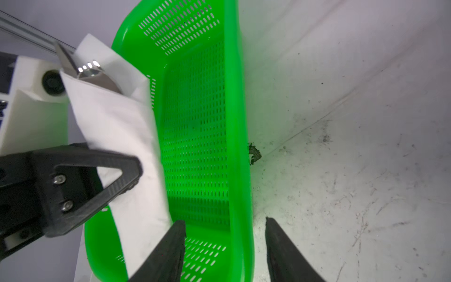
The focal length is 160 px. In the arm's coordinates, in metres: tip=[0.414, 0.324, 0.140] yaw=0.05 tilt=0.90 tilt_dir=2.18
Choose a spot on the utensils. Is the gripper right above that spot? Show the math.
Utensils: pixel (90, 70)
Going straight down, the gripper lands at: (239, 219)
Gap right in the image ≈ -0.101 m
Gap up in the image ≈ 0.110 m
Image right, in the arm's axes = (cos(yaw), sin(yaw)) = (cos(0.05), sin(0.05)) = (0.999, 0.050)
Image up, in the arm's axes = (-sin(yaw), cos(yaw)) = (-0.050, 0.999)
Move = gap right × image right + gap up × image up = -0.101 × (0.999, 0.050) + 0.110 × (-0.050, 0.999) = (-0.106, 0.105) m
Goal = tip + move = (0.414, 0.324) + (-0.106, 0.105) = (0.308, 0.429) m
Length of the move = √((-0.106)² + 0.105²) = 0.149 m
Lined up (within 0.02 m)? 0.149 ≥ 0.02, so no
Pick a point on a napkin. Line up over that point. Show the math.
Napkin: pixel (117, 127)
Going straight down, the gripper lands at: (239, 219)
Gap right in the image ≈ -0.078 m
Gap up in the image ≈ 0.063 m
Image right, in the arm's axes = (cos(yaw), sin(yaw)) = (cos(0.05), sin(0.05)) = (0.999, 0.050)
Image up, in the arm's axes = (-sin(yaw), cos(yaw)) = (-0.050, 0.999)
Move = gap right × image right + gap up × image up = -0.078 × (0.999, 0.050) + 0.063 × (-0.050, 0.999) = (-0.081, 0.059) m
Goal = tip + move = (0.414, 0.324) + (-0.081, 0.059) = (0.333, 0.383) m
Length of the move = √((-0.081)² + 0.059²) = 0.100 m
Lined up to begin with (within 0.02 m)? 0.100 ≥ 0.02, so no
